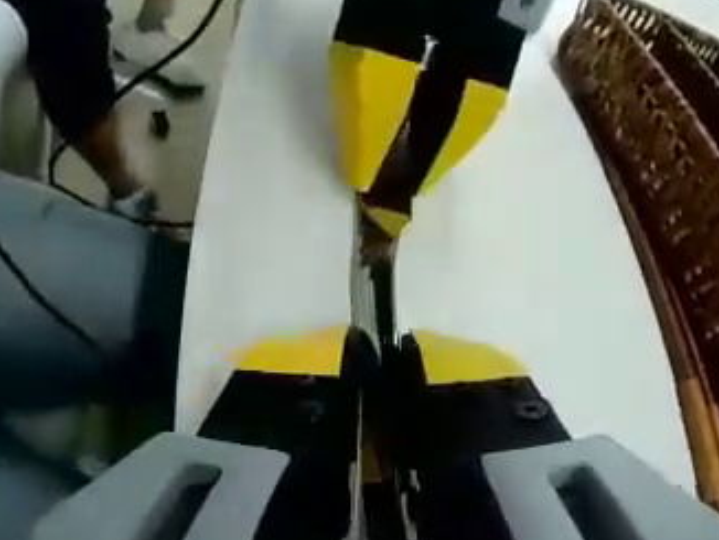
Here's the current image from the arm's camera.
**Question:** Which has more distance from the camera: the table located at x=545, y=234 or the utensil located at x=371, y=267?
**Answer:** The table

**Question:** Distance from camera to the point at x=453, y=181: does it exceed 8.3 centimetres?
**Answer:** Yes

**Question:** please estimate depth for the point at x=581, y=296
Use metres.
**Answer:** About 0.164 metres

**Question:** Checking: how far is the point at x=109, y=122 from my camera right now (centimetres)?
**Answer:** About 66.4 centimetres

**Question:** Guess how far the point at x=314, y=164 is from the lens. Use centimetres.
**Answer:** About 16.1 centimetres

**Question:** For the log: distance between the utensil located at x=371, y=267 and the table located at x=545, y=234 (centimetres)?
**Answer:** About 7.5 centimetres

